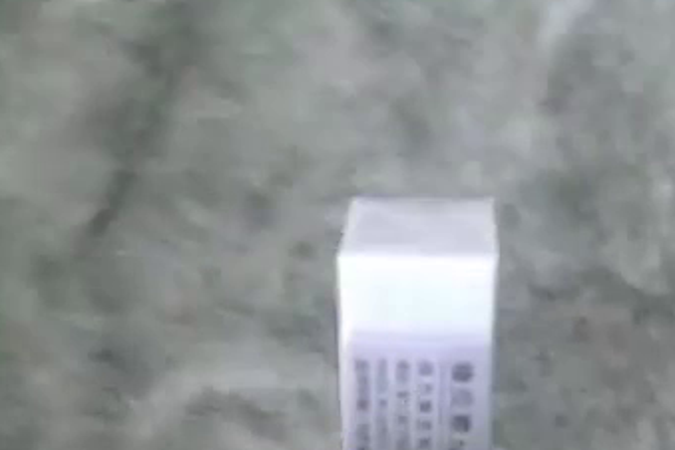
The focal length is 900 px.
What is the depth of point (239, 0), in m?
0.14
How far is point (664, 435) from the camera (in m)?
0.15
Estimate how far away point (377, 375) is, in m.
0.11
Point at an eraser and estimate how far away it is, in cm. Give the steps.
Position in the image: (417, 323)
Opposite edges: (343, 438), (491, 441)
Apparent size = √((491 - 343)² + (441 - 438)²) = 148 px
Real size ≈ 1.9 cm
Depth = focal length · real size / apparent size = 900 · 1.9 / 148 = 11.6 cm
